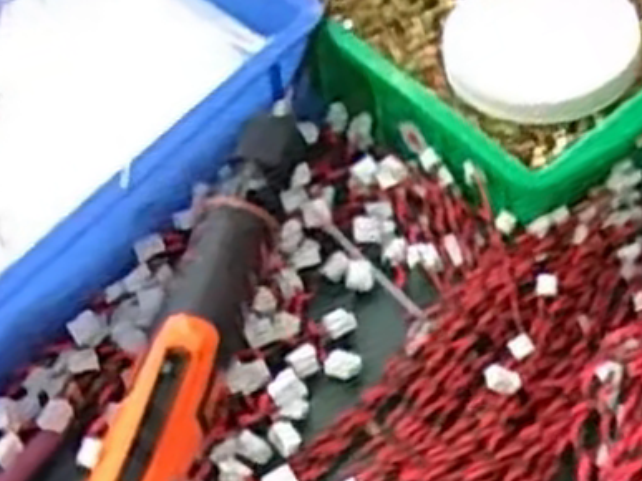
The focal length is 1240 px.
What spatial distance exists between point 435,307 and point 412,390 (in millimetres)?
45

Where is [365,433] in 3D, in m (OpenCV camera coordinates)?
(0.021, 0.092, 0.585)

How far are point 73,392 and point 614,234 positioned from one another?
0.919 ft

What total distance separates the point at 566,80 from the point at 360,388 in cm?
18.4

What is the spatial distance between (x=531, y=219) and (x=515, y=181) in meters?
0.021

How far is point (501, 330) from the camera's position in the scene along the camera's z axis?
0.601 m

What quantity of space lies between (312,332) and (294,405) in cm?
5.2

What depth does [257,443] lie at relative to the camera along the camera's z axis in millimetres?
581

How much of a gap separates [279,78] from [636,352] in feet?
0.732

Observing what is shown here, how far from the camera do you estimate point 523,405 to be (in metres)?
0.574

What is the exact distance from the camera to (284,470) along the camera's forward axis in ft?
1.865

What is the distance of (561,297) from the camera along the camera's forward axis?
60.3 centimetres

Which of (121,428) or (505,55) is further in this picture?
(505,55)

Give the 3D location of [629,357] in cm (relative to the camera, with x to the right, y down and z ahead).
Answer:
(14.6, 5.5, 57.8)

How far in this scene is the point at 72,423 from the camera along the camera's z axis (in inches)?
23.41

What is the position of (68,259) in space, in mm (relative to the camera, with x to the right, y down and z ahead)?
(-119, 9, 591)

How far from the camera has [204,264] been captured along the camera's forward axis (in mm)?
589

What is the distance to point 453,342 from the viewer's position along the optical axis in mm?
601

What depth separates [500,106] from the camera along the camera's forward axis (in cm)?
62.7
